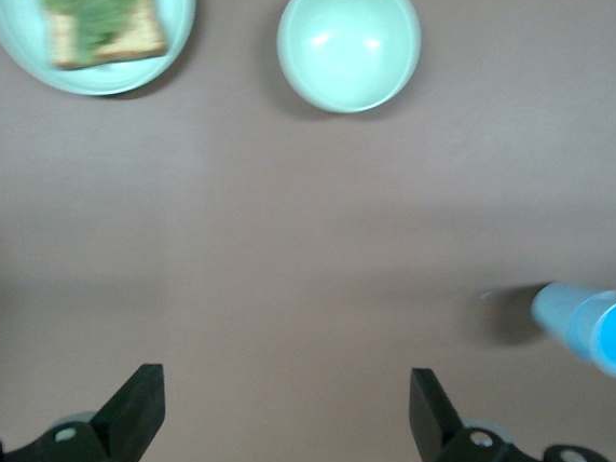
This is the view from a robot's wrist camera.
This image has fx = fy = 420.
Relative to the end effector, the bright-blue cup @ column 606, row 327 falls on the right.
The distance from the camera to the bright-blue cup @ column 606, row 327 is 459 millimetres.
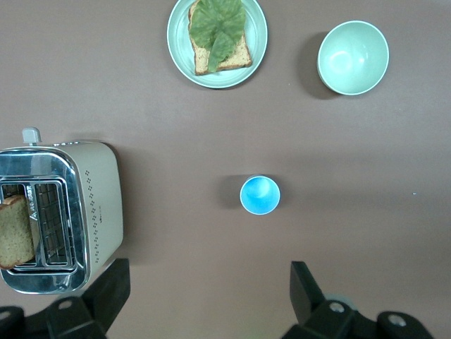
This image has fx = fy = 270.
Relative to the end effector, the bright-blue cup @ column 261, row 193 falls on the right.
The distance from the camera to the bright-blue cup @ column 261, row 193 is 602 millimetres.
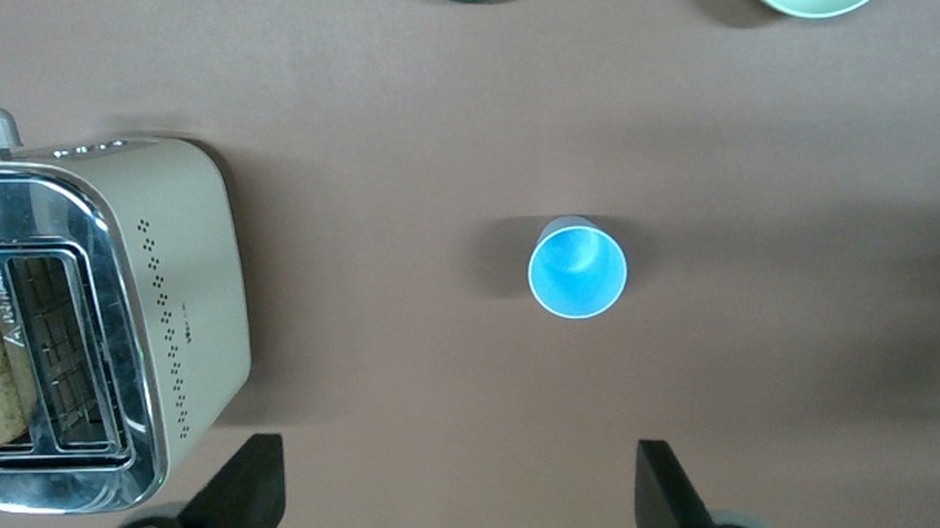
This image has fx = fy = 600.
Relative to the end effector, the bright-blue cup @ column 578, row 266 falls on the right.
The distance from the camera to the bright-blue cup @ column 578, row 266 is 554 millimetres.
